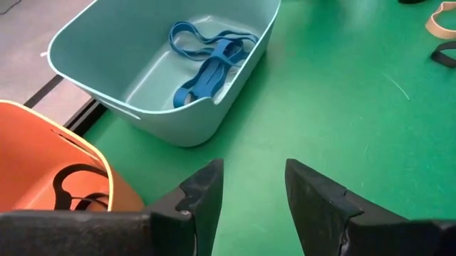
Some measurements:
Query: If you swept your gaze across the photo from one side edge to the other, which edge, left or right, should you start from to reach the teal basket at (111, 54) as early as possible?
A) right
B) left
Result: B
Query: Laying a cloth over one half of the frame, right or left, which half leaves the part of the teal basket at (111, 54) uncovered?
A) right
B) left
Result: A
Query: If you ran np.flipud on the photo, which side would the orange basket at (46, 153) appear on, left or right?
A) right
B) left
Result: B
